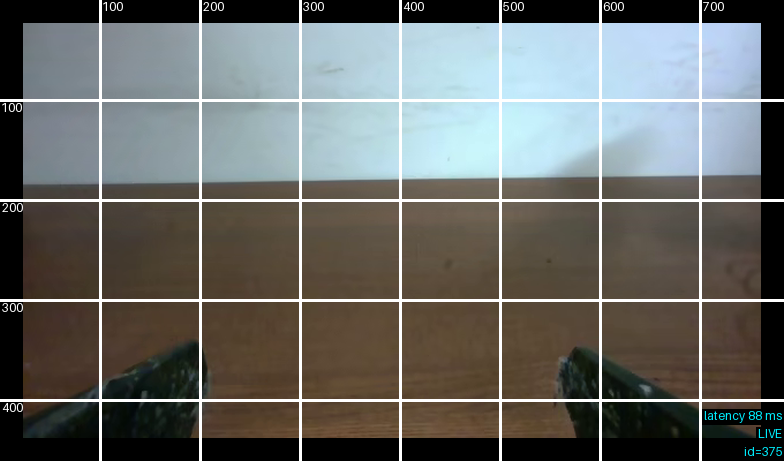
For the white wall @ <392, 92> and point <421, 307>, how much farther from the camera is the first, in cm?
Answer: The white wall @ <392, 92> is farther by 19.9 cm.
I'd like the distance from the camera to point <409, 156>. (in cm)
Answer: Maybe 60.9 cm.
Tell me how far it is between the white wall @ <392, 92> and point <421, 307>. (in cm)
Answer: It comes to 34.6 cm.
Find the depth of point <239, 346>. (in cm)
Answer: Its depth is about 31.6 cm.
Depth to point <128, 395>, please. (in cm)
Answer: It's about 6.6 cm away.
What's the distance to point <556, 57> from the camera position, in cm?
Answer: Roughly 54.8 cm from the viewpoint.
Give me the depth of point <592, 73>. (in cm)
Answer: Approximately 56.2 cm.
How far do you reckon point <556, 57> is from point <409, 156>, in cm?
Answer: Around 26.0 cm, point to point.
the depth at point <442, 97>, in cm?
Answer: Looks like 56.7 cm.
